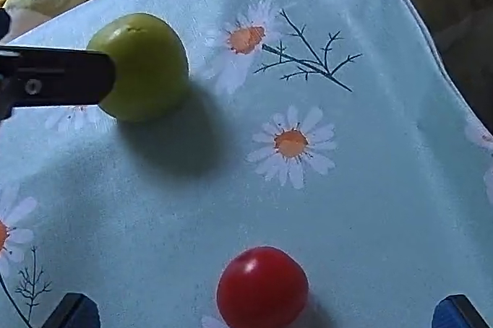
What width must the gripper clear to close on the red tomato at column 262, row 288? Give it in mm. 30
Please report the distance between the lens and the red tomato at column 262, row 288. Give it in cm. 14.8
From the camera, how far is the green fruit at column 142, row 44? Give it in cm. 18.9
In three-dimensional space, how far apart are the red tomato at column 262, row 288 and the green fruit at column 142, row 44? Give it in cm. 11.9
